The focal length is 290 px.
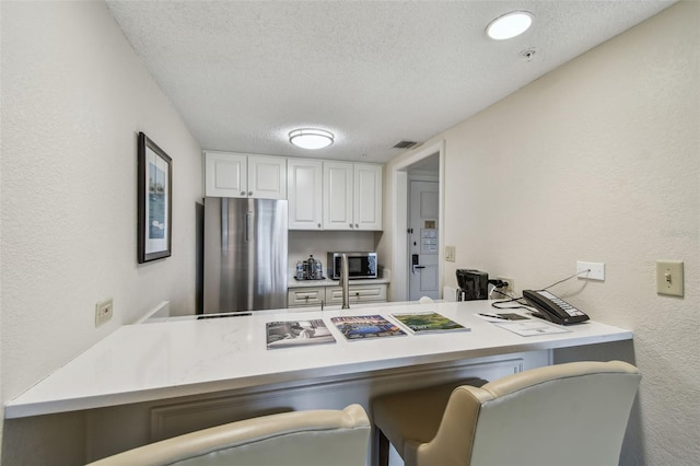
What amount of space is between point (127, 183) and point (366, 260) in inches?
97.5

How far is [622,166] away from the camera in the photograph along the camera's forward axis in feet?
4.08

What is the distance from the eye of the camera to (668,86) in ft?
3.61

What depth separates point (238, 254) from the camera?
2721 millimetres

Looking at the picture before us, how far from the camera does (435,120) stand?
2.22 m

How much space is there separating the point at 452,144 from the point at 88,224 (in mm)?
2271

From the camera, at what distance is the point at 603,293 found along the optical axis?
1.31 metres

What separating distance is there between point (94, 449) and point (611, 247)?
2101 mm

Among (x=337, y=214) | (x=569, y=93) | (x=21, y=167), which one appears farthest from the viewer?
(x=337, y=214)

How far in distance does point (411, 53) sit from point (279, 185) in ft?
6.98

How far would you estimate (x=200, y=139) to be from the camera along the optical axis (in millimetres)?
2658

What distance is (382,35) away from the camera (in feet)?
4.18

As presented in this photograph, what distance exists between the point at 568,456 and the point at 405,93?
1.79m

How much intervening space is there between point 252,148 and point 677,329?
10.1 feet

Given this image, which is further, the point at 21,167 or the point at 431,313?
the point at 431,313

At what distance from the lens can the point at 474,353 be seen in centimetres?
98

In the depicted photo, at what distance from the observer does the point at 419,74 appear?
5.20 feet

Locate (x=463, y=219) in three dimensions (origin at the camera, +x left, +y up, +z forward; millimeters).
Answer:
(-850, 103, 2215)

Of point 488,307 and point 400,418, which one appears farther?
point 488,307

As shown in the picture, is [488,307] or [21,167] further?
[488,307]

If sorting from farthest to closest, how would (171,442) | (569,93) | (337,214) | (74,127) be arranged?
(337,214)
(569,93)
(74,127)
(171,442)

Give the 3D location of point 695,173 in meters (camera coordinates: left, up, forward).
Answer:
(-1.20, 0.21, 1.03)

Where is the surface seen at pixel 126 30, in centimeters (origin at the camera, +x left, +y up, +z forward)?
(94, 85, 124)
